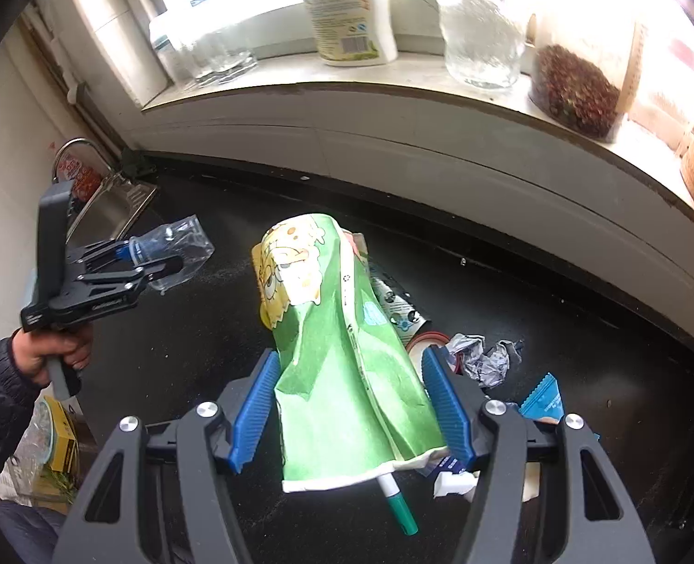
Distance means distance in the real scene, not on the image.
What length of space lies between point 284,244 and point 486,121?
6.45 inches

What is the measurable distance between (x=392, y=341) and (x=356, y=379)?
22 millimetres

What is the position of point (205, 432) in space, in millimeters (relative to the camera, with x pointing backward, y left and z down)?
(-63, 39, 41)

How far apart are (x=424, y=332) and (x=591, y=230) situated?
0.188 metres

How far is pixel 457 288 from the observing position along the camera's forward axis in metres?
0.287

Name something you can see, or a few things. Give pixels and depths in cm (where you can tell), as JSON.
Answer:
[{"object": "marker", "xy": [399, 508], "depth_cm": 19.7}, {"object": "cup", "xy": [177, 253], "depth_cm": 26.8}, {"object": "blue wrapper", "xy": [543, 399]}, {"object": "crushed green juice carton", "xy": [332, 350], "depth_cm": 11.6}, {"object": "sink", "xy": [105, 211]}]

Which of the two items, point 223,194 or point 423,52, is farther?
point 223,194

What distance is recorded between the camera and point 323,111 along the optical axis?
237 mm

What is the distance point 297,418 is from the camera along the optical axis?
9.8 centimetres

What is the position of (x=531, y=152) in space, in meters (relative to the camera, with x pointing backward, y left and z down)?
(-0.159, -0.134, -0.095)

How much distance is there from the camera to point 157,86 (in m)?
0.401

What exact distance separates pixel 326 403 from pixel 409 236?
25.2cm

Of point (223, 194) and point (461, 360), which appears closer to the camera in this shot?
point (461, 360)

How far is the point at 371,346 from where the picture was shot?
0.113 meters

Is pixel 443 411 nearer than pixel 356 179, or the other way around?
pixel 443 411

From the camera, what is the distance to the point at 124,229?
48.1 centimetres

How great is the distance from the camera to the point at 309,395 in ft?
0.344

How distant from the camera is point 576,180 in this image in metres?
0.150
